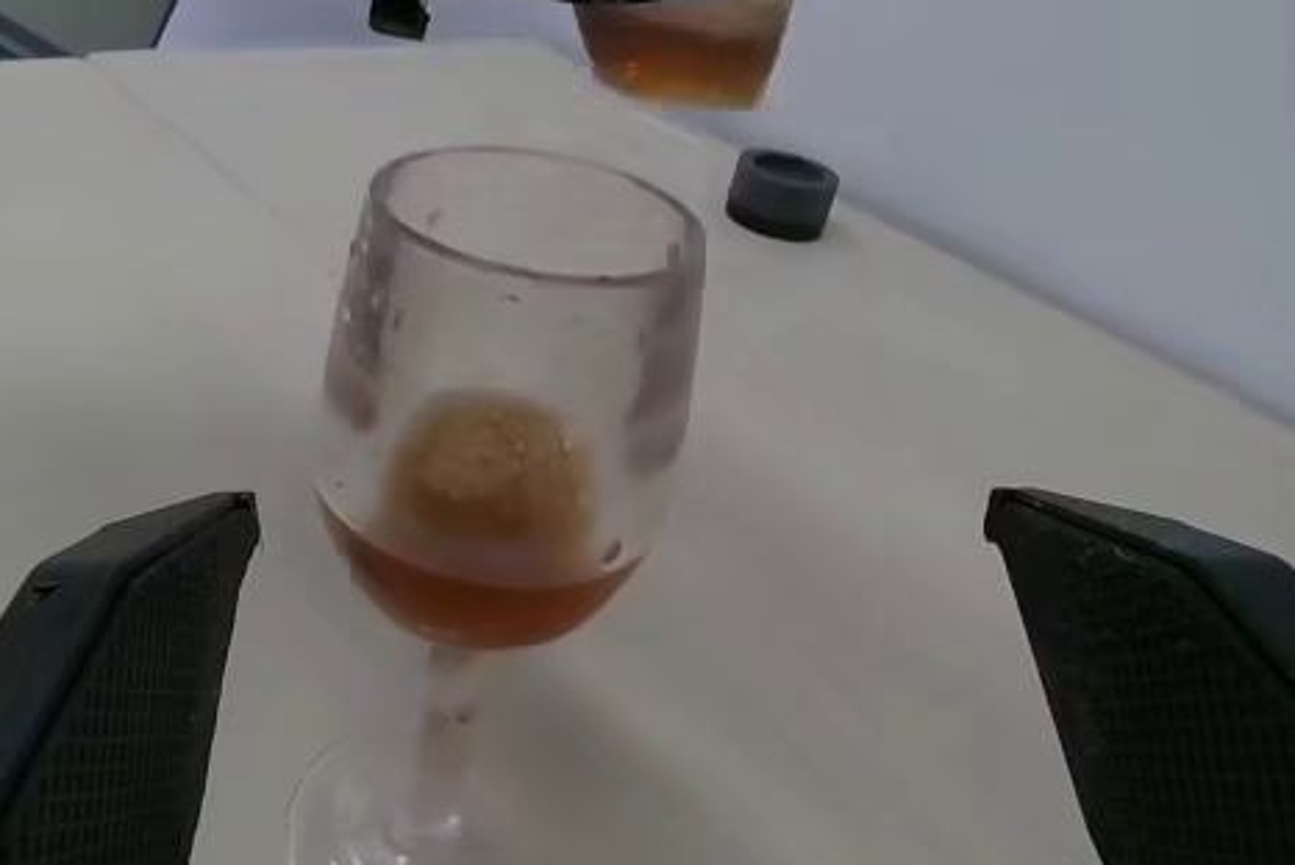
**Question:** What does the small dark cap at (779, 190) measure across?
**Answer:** 6.1 cm

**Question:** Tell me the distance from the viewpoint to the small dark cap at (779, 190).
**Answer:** 64.7 cm

